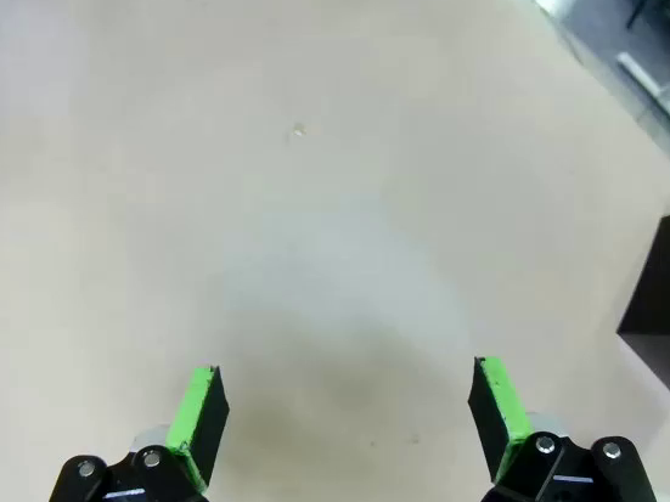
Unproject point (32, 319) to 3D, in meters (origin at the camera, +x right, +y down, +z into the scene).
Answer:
(-0.182, 0.040, 0.222)

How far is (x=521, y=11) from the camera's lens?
0.296 metres

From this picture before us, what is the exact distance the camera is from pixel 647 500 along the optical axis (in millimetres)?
67

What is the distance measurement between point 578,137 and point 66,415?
39.4 cm

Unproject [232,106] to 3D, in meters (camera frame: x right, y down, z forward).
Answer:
(-0.061, -0.088, 0.254)

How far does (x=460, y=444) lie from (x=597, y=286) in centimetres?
14.7

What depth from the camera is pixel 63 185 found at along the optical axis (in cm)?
23.3

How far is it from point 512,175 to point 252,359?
201 mm

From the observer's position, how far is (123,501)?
0.084 metres

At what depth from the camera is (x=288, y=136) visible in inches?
10.11

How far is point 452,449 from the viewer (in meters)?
0.250

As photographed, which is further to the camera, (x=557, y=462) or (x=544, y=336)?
(x=544, y=336)

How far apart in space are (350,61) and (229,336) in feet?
0.610

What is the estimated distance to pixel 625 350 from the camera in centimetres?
27.7

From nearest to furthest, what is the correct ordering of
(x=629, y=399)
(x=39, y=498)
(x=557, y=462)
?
(x=557, y=462)
(x=39, y=498)
(x=629, y=399)

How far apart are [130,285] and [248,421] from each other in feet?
0.337

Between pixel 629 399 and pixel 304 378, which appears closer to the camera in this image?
pixel 304 378

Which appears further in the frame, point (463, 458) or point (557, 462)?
point (463, 458)

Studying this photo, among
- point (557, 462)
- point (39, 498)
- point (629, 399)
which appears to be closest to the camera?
point (557, 462)

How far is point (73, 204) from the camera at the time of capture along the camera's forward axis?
0.233 m

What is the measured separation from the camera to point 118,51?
0.247 meters

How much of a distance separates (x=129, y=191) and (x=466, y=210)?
204 mm

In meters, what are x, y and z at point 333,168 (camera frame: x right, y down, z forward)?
(-0.001, -0.049, 0.258)
